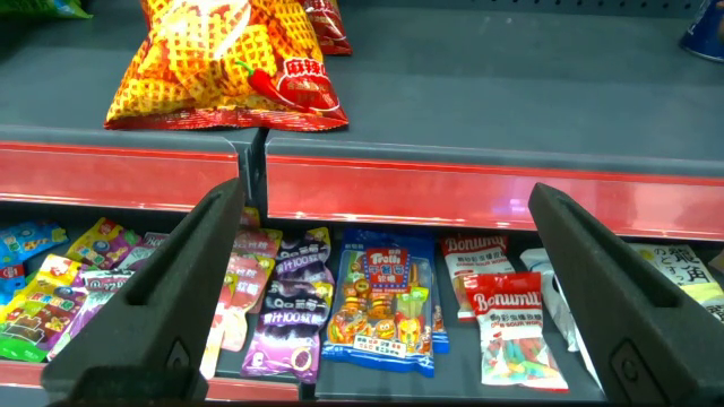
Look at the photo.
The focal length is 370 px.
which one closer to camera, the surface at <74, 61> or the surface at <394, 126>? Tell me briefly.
Closer: the surface at <394, 126>

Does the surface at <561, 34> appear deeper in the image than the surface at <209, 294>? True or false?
True.

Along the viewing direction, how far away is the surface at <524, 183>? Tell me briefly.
Depth: 20.0 centimetres.

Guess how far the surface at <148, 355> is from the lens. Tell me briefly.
Somewhere near 6.5 centimetres.

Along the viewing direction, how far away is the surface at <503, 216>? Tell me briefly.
Looks like 20.6 centimetres.

